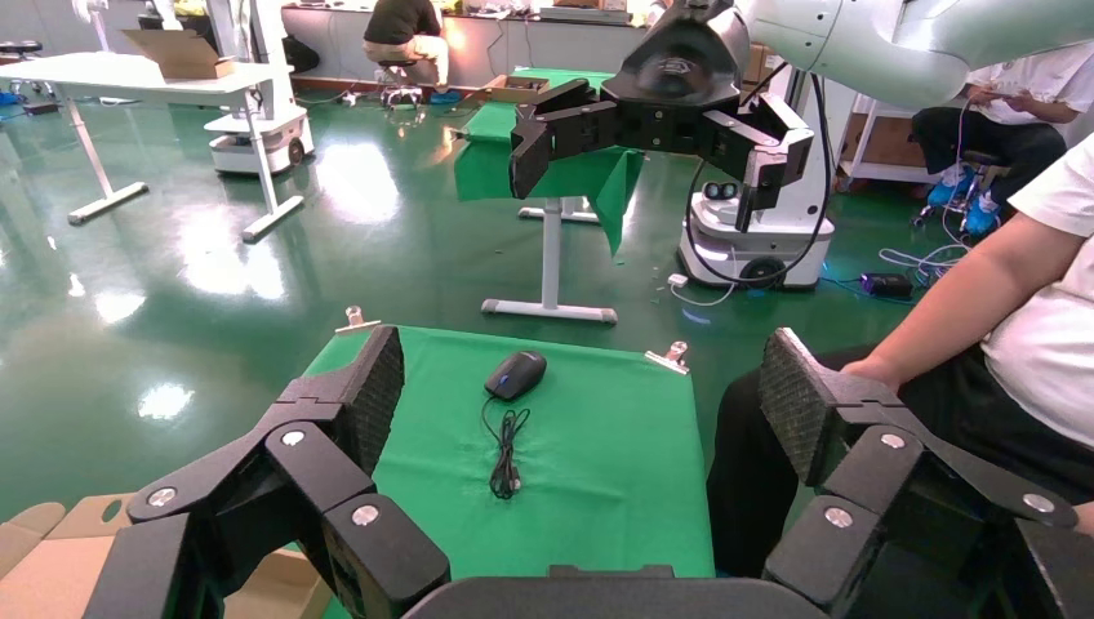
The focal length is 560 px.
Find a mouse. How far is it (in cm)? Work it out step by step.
Position in the image: (515, 374)
Endpoints: (495, 397), (539, 354)
Size in pixels = sqrt((539 - 495)^2 + (397 - 354)^2) = 62 px
Real size: about 9.0 cm
Depth = focal length * real size / size in pixels = 560 * 9.0 / 62 = 81.3 cm
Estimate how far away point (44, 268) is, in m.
2.063
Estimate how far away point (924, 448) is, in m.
0.105
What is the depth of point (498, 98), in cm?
186.2
